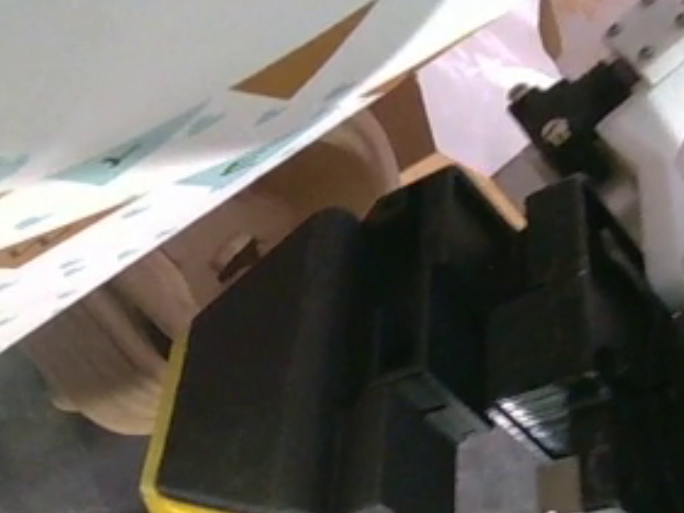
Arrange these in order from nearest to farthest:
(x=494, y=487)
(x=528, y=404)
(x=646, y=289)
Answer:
(x=528, y=404)
(x=646, y=289)
(x=494, y=487)

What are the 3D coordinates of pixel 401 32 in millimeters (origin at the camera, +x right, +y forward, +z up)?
(5, 86, 19)

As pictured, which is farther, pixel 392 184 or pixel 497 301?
pixel 392 184

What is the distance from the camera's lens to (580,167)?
0.691ft

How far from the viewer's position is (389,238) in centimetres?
16.8

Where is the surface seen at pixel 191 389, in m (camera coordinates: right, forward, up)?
(-0.027, 0.166, -0.024)

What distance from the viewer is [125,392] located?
28.8 centimetres

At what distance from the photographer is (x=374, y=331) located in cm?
15.5

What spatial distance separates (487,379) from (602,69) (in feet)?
0.316

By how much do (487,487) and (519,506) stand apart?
29 mm

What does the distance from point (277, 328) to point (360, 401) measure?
21 millimetres

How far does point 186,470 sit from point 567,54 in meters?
0.789

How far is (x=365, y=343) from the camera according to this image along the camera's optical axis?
155mm

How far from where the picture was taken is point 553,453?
5.91 inches

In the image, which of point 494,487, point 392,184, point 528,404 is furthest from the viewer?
point 494,487

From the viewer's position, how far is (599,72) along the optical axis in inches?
8.57

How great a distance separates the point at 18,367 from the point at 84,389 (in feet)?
0.185

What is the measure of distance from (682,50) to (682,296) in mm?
53

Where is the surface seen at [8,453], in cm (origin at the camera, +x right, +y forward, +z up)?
(-11.6, 32.1, -6.8)

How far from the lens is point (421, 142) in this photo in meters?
0.519

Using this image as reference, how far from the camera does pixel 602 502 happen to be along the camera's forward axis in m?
0.130

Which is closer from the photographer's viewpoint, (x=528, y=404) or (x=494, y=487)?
(x=528, y=404)
